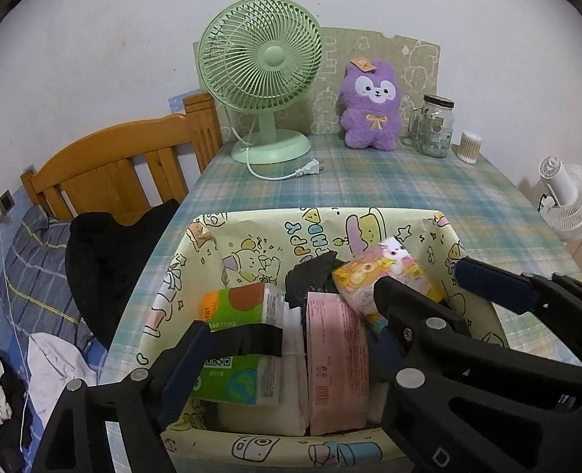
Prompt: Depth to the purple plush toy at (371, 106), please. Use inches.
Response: 18.3

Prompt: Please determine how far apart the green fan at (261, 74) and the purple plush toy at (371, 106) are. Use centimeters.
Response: 25.3

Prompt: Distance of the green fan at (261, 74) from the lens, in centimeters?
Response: 33.4

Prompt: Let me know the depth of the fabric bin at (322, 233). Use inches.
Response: 7.4

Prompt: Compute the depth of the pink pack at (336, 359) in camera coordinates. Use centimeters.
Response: 14.1

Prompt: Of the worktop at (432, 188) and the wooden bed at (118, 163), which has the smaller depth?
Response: worktop

